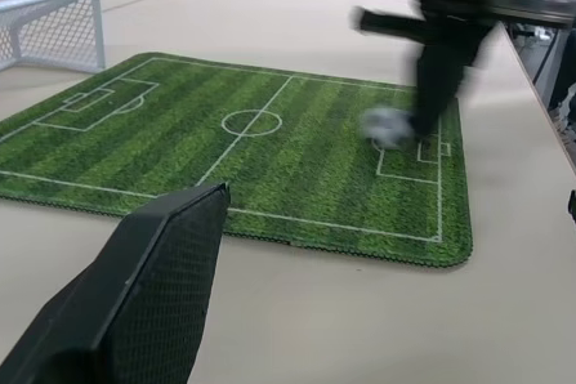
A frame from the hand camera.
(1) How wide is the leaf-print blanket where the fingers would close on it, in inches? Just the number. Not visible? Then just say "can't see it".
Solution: can't see it
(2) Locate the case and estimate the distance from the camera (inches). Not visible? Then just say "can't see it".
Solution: can't see it
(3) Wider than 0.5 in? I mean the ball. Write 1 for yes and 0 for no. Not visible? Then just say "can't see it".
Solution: 1.
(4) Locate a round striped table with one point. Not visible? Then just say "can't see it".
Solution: can't see it
